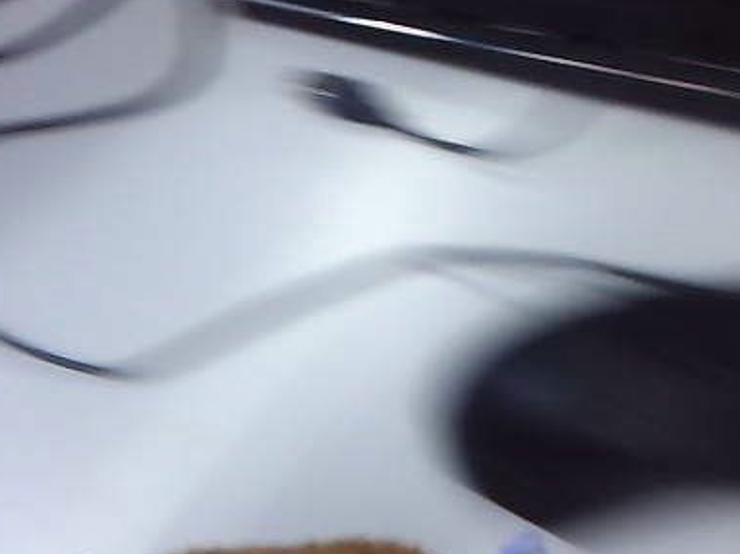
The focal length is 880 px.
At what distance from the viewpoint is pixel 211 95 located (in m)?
0.354

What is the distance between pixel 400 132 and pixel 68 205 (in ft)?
0.423

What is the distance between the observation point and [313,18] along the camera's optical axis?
1.125 feet

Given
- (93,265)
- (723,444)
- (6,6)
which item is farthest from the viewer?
(6,6)

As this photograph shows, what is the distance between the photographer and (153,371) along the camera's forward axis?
0.289 meters

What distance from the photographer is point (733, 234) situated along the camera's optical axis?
0.280 m

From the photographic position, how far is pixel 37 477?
275mm

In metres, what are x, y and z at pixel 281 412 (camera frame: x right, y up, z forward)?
(-0.027, -0.042, 0.273)

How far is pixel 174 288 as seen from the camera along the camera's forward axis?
12.02 inches

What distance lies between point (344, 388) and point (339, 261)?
4.8cm

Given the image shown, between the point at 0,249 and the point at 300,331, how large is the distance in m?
0.124

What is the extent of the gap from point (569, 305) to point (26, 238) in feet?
0.662

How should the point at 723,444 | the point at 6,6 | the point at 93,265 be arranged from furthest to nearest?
the point at 6,6 > the point at 93,265 > the point at 723,444

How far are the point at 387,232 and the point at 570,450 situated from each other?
109 millimetres

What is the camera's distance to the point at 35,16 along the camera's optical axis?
401 millimetres

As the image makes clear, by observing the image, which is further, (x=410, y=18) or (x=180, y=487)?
(x=410, y=18)

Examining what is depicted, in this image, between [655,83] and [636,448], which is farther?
[655,83]

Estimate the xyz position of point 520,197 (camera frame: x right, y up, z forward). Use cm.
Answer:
(5.2, 2.7, 30.1)

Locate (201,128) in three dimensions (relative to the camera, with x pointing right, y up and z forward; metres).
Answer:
(-0.066, 0.059, 0.345)

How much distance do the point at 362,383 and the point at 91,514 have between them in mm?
88

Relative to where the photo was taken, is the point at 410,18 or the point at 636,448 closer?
the point at 636,448

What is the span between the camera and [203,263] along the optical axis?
30.9 cm

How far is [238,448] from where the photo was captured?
0.883ft
